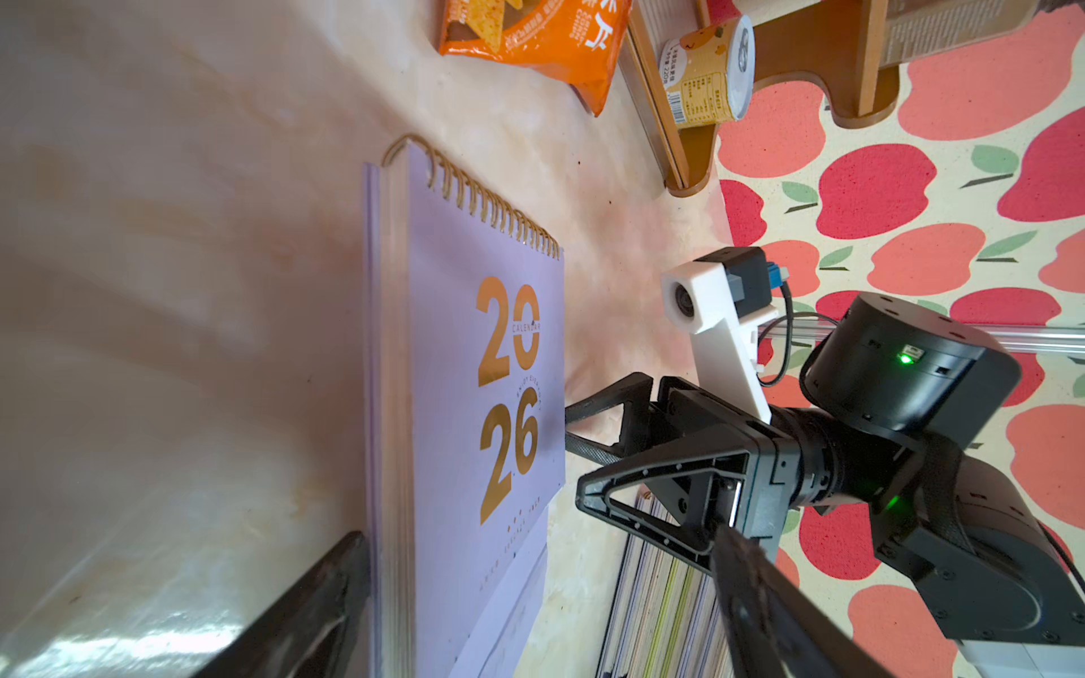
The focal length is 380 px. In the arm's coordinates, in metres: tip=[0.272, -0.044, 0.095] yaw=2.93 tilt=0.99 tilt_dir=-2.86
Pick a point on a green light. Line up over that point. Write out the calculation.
Green light: pixel (905, 357)
Where the gripper would land: (455, 508)
Gap right in the image ≈ 0.164 m
Gap up in the image ≈ 0.033 m
Image right, in the arm's axes = (cos(yaw), sin(yaw)) = (cos(2.93), sin(2.93)) = (-0.978, 0.210)
Image up, in the arm's axes = (-sin(yaw), cos(yaw)) = (-0.210, -0.978)
Move = gap right · image right + gap up · image up = 0.164 · (-0.978, 0.210) + 0.033 · (-0.210, -0.978) = (-0.167, 0.002) m
Goal = tip + move = (0.272, -0.044) + (-0.167, 0.002) = (0.105, -0.042) m
Length of the move = √((-0.167)² + 0.002²) = 0.167 m
Lined up before moving (within 0.02 m)? 0.167 ≥ 0.02, so no
